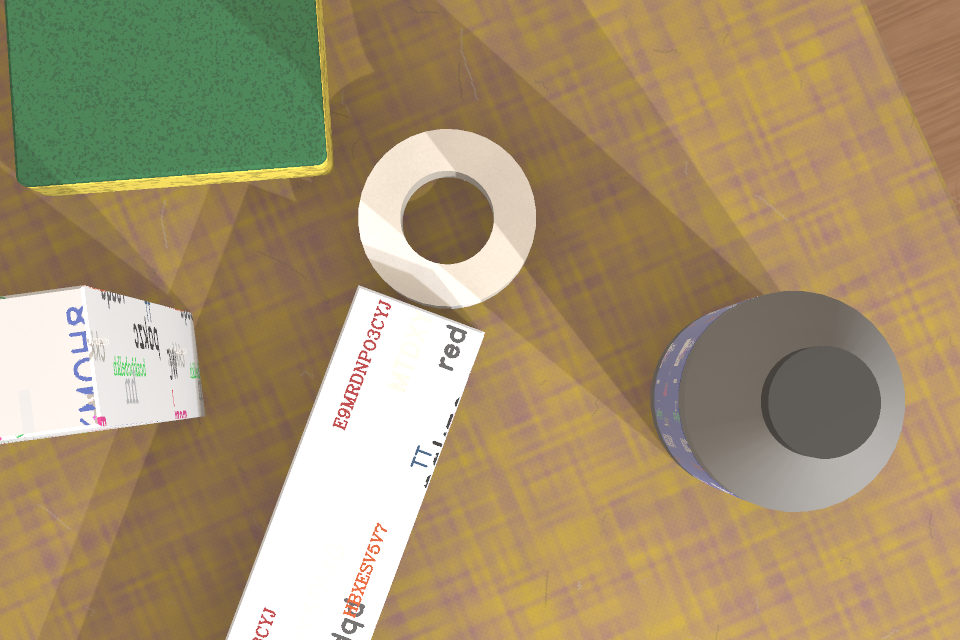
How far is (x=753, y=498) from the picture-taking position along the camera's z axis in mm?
526

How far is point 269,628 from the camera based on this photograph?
0.595 meters

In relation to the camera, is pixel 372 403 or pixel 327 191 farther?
pixel 327 191

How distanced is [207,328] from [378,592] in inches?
4.49

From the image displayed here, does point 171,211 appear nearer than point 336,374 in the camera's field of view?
No

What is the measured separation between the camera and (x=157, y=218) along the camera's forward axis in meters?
0.639

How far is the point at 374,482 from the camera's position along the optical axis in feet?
1.959

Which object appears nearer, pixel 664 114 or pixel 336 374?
pixel 336 374

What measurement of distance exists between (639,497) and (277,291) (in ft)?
0.478

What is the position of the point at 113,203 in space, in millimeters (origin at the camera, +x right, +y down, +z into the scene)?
(-129, -41, 639)

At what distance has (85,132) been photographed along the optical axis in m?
0.604

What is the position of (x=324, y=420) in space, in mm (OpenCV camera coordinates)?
(-51, 33, 598)

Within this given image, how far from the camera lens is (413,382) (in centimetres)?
59.8

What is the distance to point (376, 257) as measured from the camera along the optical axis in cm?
61.9

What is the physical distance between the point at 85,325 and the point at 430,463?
0.542 feet

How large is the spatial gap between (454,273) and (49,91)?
0.485 ft

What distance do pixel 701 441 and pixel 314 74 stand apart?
185 millimetres

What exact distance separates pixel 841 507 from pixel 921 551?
1.25 inches

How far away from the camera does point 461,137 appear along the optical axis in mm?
620

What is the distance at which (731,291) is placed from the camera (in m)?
0.637

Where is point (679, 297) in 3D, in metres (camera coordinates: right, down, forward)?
(0.070, -0.008, 0.637)
